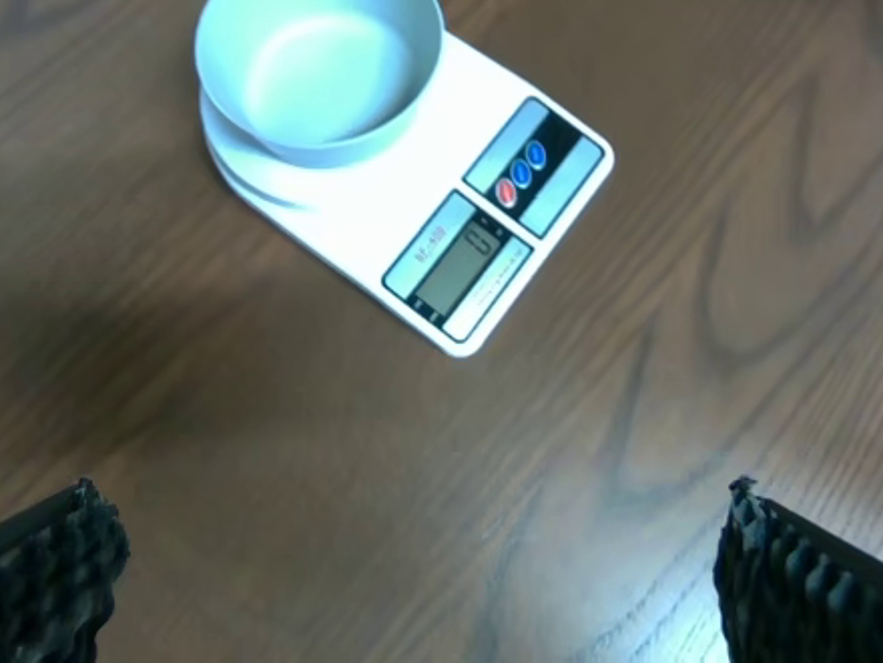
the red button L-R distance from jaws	Right: 4 cm
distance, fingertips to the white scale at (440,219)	27 cm
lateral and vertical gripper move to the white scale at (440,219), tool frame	Right: 1 cm and down: 4 cm
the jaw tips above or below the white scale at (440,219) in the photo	Below
